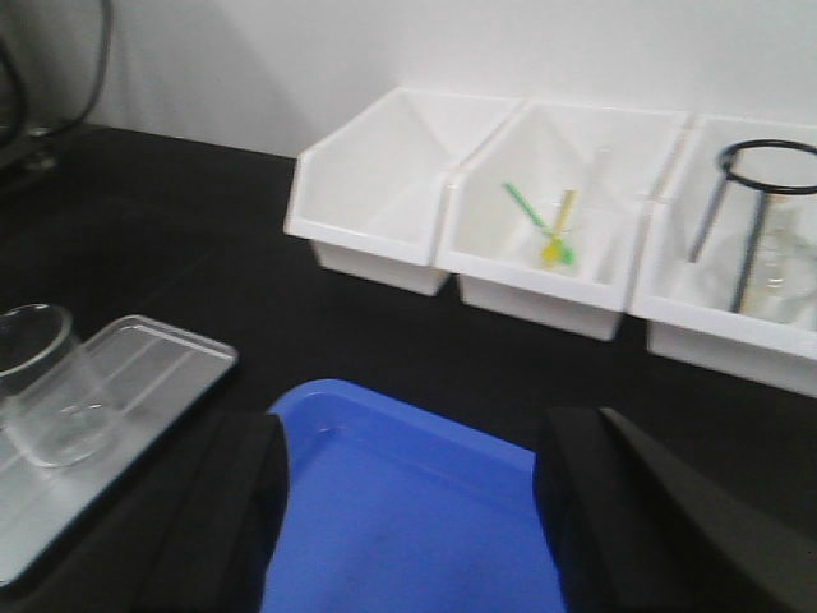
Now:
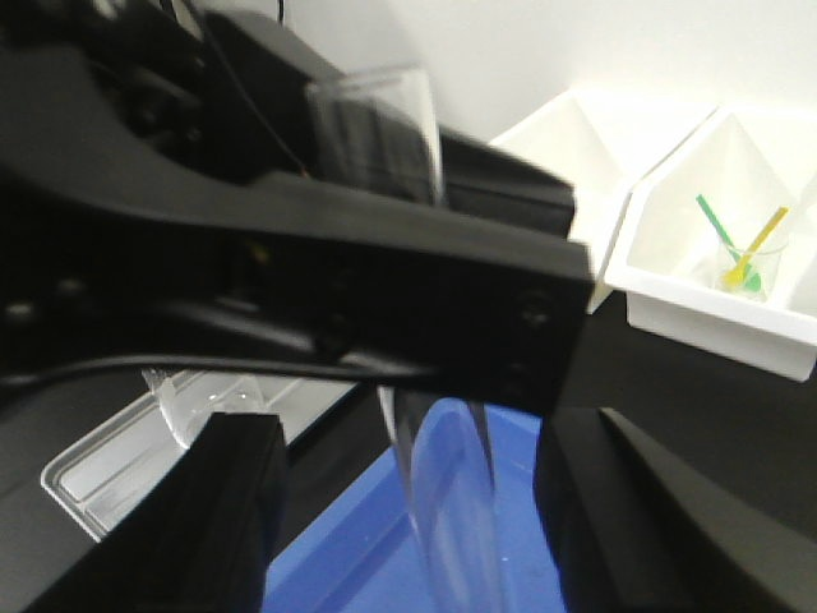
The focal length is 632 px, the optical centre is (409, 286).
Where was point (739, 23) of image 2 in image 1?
[537, 21]
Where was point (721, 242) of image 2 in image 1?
[532, 223]
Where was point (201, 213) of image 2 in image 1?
out of view
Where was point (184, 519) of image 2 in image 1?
on the gripper
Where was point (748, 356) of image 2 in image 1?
[562, 323]
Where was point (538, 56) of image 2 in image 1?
[366, 55]
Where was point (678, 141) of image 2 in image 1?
[494, 132]
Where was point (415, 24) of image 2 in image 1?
[245, 25]
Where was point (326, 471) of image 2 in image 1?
hidden
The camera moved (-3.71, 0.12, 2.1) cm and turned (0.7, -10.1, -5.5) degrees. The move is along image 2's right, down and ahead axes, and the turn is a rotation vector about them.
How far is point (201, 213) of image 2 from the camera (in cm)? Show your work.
In image 1: out of view, so can't triangulate
Estimated depth ≈ 6.6 cm
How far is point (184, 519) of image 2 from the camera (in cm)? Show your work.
In image 1: it moves with the camera, so can't triangulate
Estimated depth ≈ 8.2 cm
